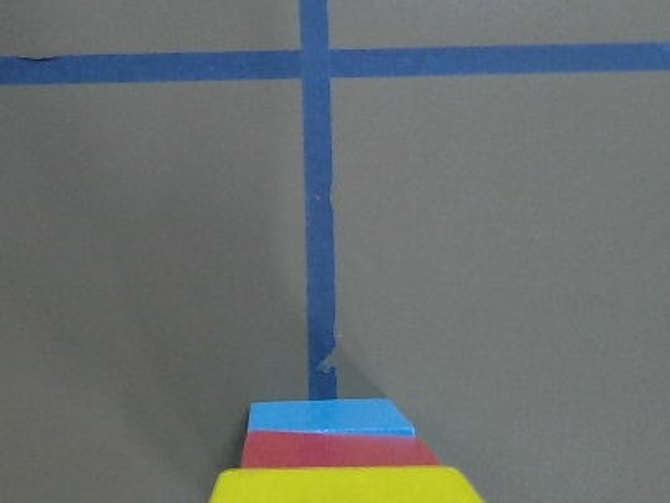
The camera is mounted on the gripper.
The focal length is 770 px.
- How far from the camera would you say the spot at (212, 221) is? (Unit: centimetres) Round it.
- 27 centimetres
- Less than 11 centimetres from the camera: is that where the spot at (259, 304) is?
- nope
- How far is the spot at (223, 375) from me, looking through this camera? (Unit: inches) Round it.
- 10 inches
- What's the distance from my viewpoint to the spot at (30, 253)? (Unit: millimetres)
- 260 millimetres
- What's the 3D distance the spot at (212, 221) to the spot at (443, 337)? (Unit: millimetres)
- 90 millimetres
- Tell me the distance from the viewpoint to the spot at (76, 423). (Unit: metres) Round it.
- 0.26 metres
